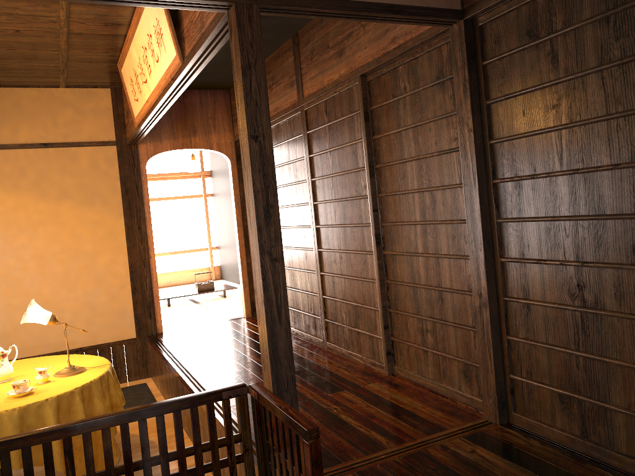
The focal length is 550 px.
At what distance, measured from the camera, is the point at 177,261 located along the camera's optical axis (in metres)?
14.2

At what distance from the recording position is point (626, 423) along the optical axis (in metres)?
2.17

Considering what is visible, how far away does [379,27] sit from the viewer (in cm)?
336

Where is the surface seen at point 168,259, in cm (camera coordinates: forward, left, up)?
(1411, 383, -96)

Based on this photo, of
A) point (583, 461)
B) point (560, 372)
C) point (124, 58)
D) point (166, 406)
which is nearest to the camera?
point (166, 406)

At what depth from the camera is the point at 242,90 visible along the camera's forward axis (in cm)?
221

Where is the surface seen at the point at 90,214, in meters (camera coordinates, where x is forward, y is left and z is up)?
(5.55, 2.30, 0.08)

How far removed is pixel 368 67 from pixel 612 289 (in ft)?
6.59

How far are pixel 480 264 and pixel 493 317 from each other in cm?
27

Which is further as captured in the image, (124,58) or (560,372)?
(124,58)

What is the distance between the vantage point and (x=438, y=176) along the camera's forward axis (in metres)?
3.09

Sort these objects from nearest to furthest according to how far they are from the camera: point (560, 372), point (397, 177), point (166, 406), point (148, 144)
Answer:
1. point (166, 406)
2. point (560, 372)
3. point (397, 177)
4. point (148, 144)

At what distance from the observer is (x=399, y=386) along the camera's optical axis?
343cm

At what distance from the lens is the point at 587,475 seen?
2.17 m

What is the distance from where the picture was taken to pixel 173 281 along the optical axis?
32.9 feet

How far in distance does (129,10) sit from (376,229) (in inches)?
87.7

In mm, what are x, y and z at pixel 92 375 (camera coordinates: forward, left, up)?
(3422, 1403, -954)

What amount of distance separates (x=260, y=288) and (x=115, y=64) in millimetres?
3503

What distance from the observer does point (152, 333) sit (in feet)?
19.0

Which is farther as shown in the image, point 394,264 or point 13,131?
point 13,131

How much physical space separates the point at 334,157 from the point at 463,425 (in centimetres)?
211

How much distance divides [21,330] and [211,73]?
309 cm

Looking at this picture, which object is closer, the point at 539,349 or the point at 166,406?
the point at 166,406
